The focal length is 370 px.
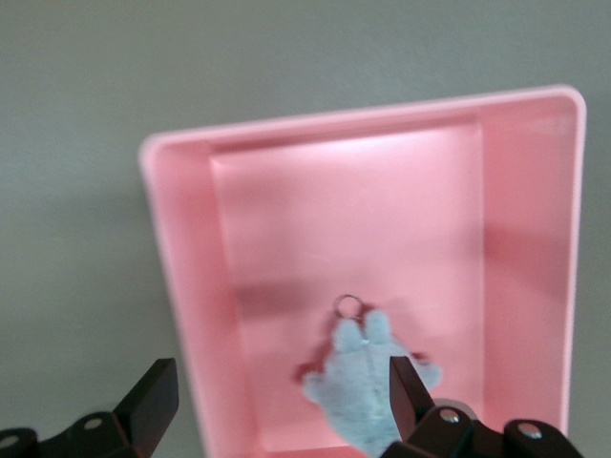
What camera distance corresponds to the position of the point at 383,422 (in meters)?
0.274

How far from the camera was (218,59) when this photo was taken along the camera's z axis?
0.280 m

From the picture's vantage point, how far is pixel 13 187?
0.305 meters

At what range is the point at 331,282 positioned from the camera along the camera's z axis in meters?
0.321

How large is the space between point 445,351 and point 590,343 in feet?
0.434

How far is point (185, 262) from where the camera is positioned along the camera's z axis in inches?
9.51

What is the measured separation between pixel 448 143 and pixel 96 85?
27.9 centimetres

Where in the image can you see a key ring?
[363,385]

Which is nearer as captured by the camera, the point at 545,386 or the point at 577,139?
the point at 577,139

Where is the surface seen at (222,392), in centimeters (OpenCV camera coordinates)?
(-6.6, 12.6, 28.5)

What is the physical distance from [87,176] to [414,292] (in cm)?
29.3

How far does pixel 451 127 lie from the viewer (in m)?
0.287

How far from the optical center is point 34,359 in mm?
343

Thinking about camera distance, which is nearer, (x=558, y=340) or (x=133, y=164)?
(x=558, y=340)

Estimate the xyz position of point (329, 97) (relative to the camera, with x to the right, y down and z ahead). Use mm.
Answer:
(17, -103, 285)

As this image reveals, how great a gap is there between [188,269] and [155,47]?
17.2 cm

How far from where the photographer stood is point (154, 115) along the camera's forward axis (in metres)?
0.290

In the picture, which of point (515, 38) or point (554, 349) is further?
point (515, 38)
